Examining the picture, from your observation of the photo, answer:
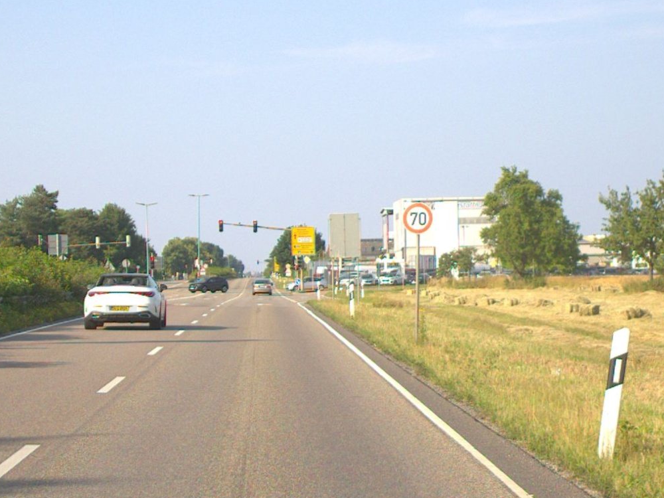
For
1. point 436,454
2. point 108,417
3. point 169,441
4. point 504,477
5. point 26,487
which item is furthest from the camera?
point 108,417

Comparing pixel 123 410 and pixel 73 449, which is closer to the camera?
pixel 73 449

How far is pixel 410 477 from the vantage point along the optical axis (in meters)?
16.4

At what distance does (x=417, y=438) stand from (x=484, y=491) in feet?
15.0

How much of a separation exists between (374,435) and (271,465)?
10.8 ft

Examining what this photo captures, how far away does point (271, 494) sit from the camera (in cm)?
1516

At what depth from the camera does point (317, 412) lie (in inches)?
919

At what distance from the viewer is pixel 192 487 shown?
51.3 feet

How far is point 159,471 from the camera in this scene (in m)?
16.8

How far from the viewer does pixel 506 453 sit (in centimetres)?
1853

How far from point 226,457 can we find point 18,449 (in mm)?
1820

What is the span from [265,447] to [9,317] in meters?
31.4

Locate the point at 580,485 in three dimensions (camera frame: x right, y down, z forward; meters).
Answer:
(1.72, 1.63, 15.80)

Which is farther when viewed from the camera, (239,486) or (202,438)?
(202,438)

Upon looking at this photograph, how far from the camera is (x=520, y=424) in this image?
2199 cm

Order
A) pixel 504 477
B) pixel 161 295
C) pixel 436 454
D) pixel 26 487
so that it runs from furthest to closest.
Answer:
pixel 161 295 → pixel 436 454 → pixel 504 477 → pixel 26 487

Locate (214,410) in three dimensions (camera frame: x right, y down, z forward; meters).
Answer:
(-1.24, 1.68, 23.79)

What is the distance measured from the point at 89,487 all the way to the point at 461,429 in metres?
6.11

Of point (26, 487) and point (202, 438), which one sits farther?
point (202, 438)

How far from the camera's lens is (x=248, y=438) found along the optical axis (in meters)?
19.8

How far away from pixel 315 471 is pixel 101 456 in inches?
75.4

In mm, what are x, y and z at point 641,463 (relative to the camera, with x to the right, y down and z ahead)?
(2363, 1636, 17449)

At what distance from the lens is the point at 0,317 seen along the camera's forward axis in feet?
159
